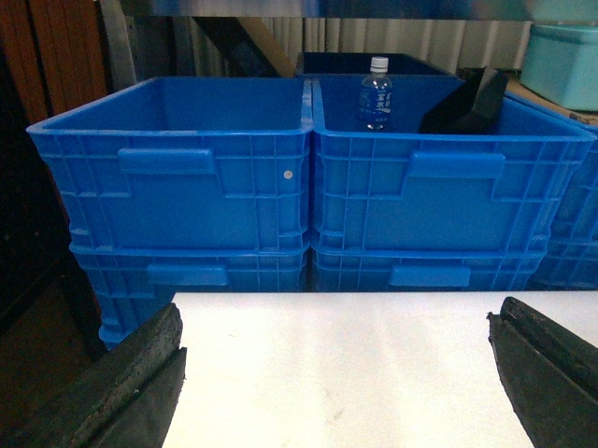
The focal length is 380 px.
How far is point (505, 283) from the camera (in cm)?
51.6
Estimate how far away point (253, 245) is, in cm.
47.8
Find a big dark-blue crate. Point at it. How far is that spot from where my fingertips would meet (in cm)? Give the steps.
Where the fingertips would meet: at (340, 318), depth ~ 10.0 cm
Big dark-blue crate: at (339, 271), depth ~ 50.3 cm
Forward = object depth - fingertip depth = 50.3 - 10.0 = 40.3 cm
Right of the fingertips ~ 3.4 cm
Down from the fingertips ~ 2.8 cm
Distance = sqrt(forward**2 + right**2 + down**2) = sqrt(40.3**2 + 3.4**2 + 2.8**2) = 40.5 cm
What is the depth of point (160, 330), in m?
0.086
